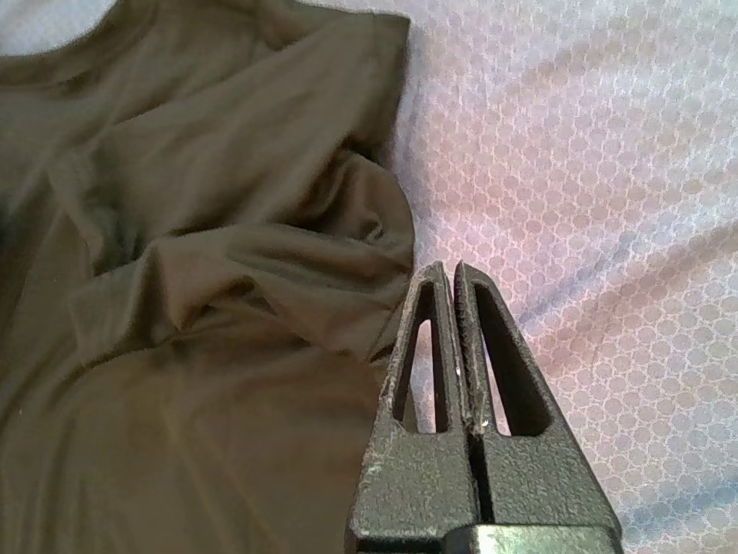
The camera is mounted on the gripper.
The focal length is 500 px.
**the depth at the blue sheet at x=647, y=230?**
19.2 cm

**The spot at pixel x=721, y=392 is how far from the camera?**
18.0 cm

**From the spot at pixel x=718, y=111, how far is the spot at pixel x=721, y=392?**
11.0 cm

